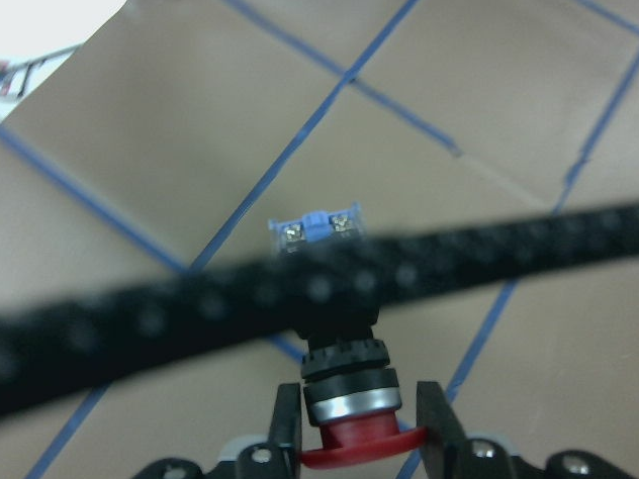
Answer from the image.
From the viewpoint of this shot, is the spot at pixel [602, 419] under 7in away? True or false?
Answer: false
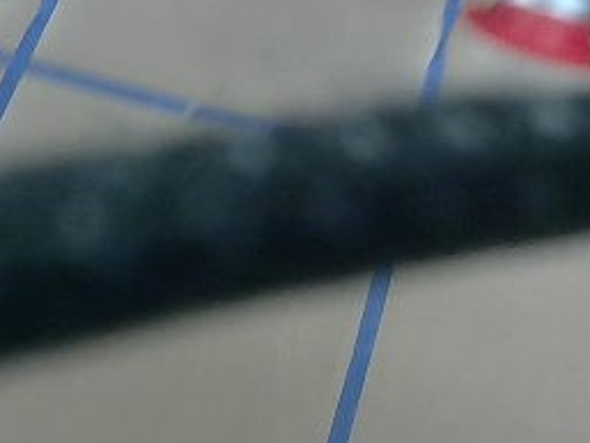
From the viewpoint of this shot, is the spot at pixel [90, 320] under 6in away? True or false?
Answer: false
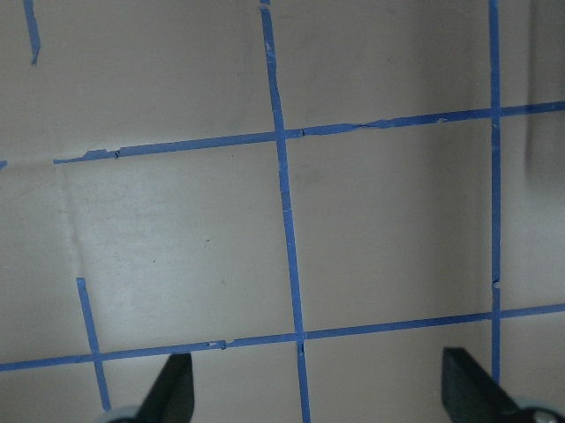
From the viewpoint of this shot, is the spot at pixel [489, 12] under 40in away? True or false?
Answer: true
